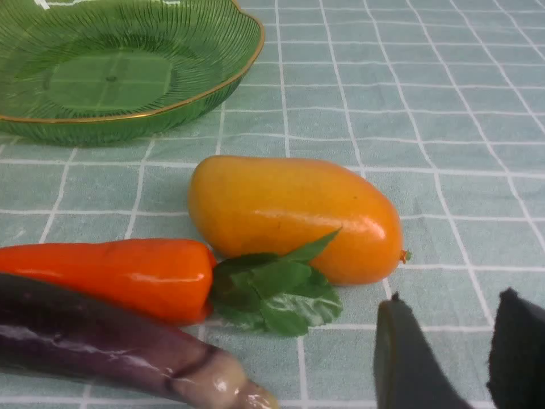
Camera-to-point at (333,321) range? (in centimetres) 26.4 centimeters
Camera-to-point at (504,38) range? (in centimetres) 52.7 centimeters
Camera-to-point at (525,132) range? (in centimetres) 40.4 centimeters
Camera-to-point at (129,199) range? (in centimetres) 32.2 centimeters
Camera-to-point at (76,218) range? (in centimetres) 30.7 centimeters
